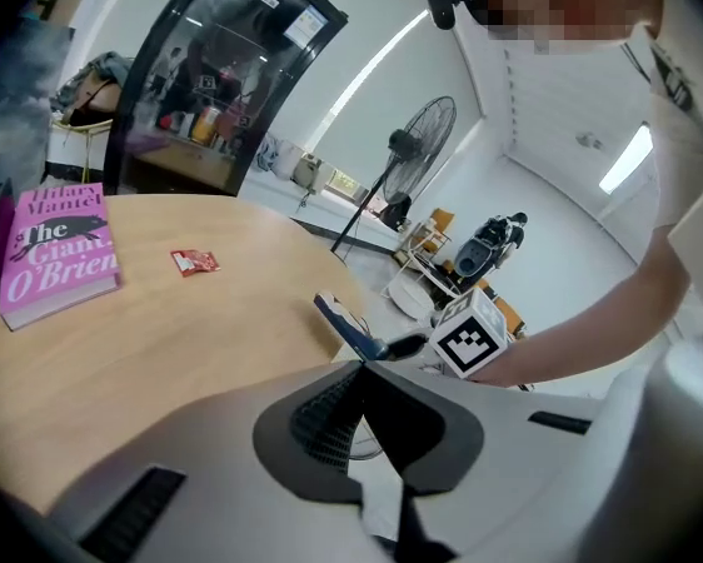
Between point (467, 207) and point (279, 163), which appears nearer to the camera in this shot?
point (279, 163)

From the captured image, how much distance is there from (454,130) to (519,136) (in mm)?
1414

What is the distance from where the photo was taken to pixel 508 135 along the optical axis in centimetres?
195.5

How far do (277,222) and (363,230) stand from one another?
1707mm

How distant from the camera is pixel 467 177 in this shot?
2346 millimetres

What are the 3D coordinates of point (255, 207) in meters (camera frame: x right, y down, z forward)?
(-0.295, -0.222, 0.520)

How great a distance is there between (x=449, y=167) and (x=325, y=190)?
1826 millimetres

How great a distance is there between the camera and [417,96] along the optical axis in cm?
128.2

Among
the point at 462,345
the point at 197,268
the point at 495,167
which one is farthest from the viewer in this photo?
the point at 495,167

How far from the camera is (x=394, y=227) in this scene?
7.873 feet

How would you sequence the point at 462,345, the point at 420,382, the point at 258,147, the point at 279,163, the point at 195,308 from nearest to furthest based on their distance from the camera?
the point at 420,382, the point at 462,345, the point at 195,308, the point at 258,147, the point at 279,163

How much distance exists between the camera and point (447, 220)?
272.4 cm

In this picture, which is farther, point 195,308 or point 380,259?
point 380,259

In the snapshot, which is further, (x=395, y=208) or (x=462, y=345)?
(x=395, y=208)

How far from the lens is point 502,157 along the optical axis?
2347 mm

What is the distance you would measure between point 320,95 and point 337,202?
2.966 feet

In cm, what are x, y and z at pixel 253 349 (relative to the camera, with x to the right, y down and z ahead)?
(-13.1, 9.2, 23.4)

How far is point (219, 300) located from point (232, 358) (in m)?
0.091

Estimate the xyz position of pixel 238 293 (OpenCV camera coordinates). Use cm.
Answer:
(-18.1, 2.1, 28.2)

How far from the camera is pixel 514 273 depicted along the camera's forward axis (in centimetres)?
235.7

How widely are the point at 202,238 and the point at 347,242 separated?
1904mm

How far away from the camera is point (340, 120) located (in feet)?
4.081

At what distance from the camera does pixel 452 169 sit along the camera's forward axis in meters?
2.152
